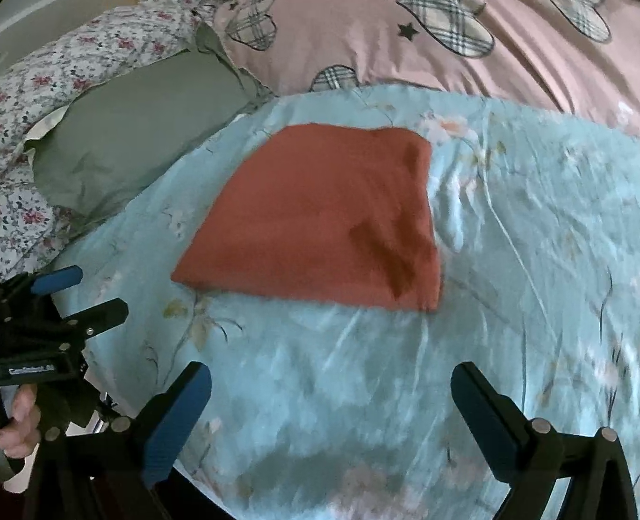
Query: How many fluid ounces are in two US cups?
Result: Two US cups equal 16 US fluid ounces.
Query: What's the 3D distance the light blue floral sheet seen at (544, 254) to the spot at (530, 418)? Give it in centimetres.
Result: About 16 cm apart.
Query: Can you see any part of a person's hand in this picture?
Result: Yes, at the left edge.
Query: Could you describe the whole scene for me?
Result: A folded rust-colored cloth lies on a light blue floral sheet, with pink, grey-green and small-flowered fabrics bunched around the top and left. Dark gripper jaws reach in from the lower corners, and part of a hand shows at the left edge.
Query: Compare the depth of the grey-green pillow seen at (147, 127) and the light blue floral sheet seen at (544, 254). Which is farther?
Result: It's the grey-green pillow.
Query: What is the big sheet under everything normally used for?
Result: Covering a bed.
